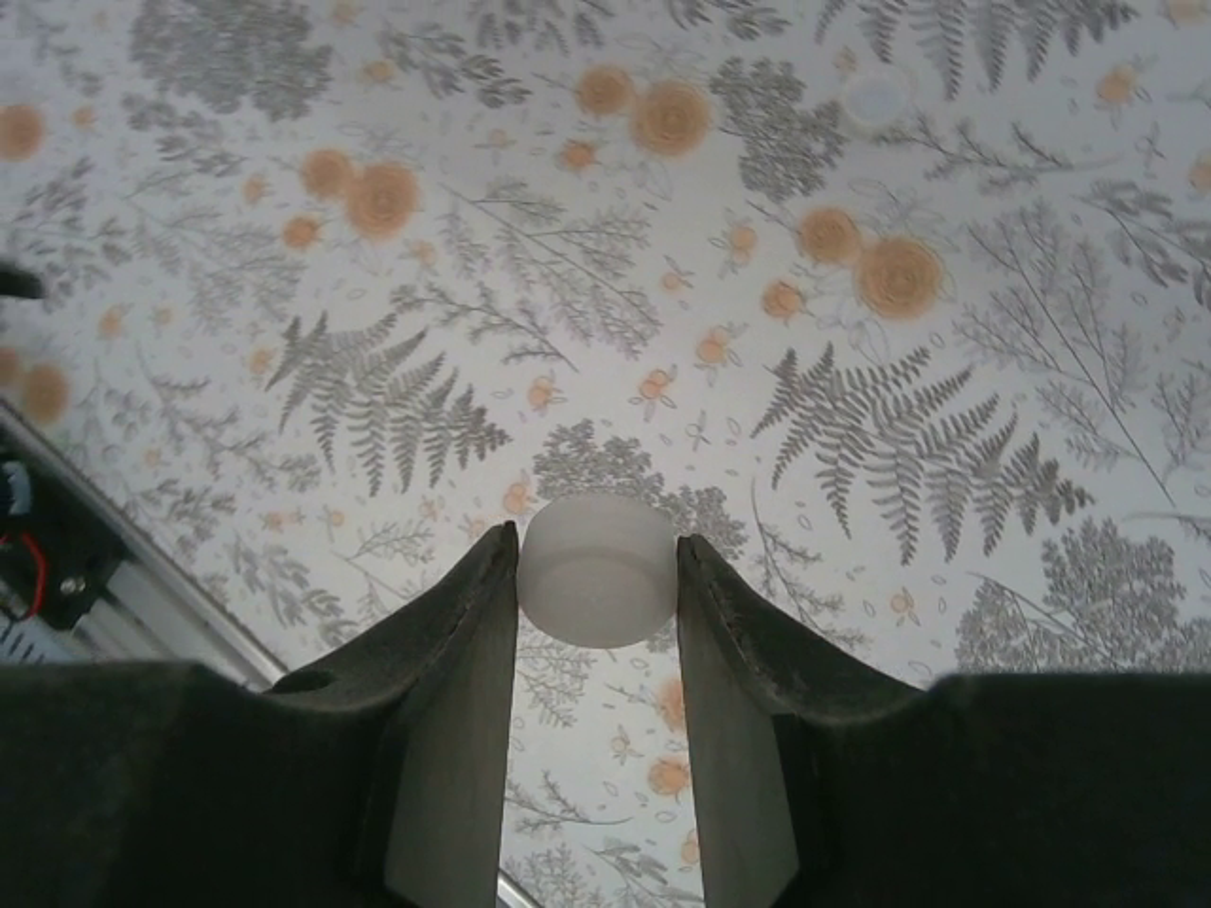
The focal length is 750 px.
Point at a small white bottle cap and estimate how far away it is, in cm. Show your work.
Pixel: (877, 95)
Edges: (841, 102), (909, 102)
Span in pixels = 909 - 841 = 68 px
Physical span: about 3.3 cm
Distance = focal length * physical span / span in pixels = 750 * 3.3 / 68 = 36.4 cm
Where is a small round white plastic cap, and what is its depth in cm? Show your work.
Pixel: (598, 553)
Edges: (596, 494), (596, 647)
Span in pixels = 647 - 494 = 153 px
Physical span: about 3.0 cm
Distance = focal length * physical span / span in pixels = 750 * 3.0 / 153 = 14.7 cm
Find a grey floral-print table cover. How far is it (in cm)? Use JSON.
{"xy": [405, 275], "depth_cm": 42.9}
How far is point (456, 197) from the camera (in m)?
0.42
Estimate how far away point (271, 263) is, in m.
0.45
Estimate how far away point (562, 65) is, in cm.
41.4
